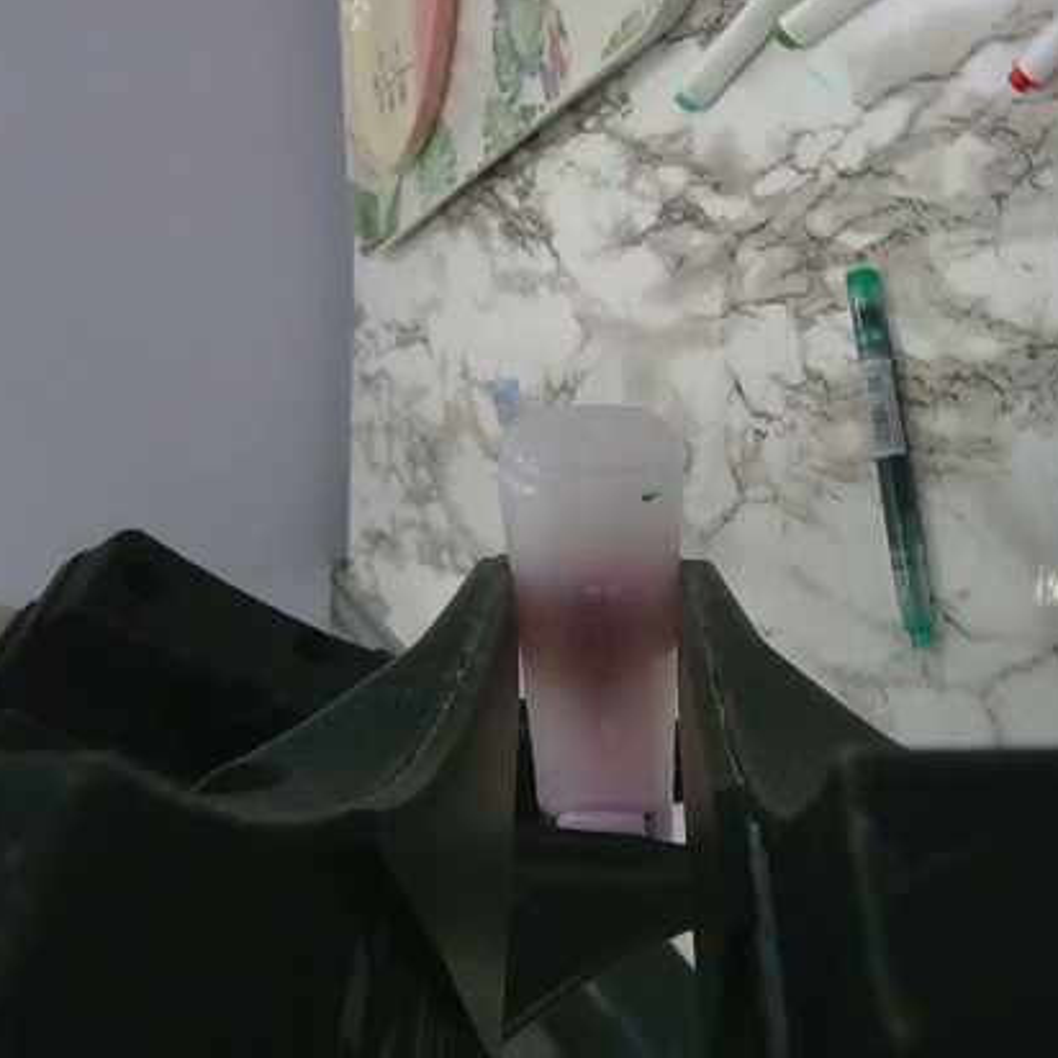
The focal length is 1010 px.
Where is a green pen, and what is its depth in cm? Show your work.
Pixel: (902, 512)
Endpoints: (859, 267), (924, 647)
Apparent size = √((924 - 859)² + (647 - 267)²) = 386 px
True size ≈ 11.6 cm
Distance from the camera = focal length · true size / apparent size = 1010 · 11.6 / 386 = 30.4 cm
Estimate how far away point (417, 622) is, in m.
0.707
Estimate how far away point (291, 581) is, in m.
0.866
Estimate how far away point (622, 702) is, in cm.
15.1
